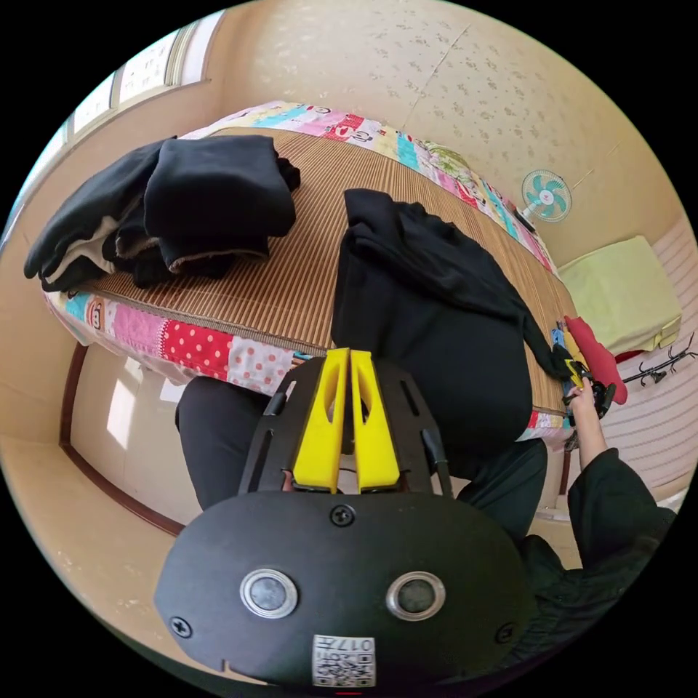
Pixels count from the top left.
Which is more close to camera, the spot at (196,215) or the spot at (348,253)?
Going with the spot at (196,215).
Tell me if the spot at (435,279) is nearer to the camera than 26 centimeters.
Nope
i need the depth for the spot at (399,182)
The camera is 55.2 centimeters from the spot at (399,182).
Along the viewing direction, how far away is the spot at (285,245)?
Roughly 32.7 centimeters from the viewpoint.
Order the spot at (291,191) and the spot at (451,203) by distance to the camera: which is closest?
The spot at (291,191) is nearer.
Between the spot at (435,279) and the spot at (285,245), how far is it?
Roughly 29.3 centimeters in a straight line.
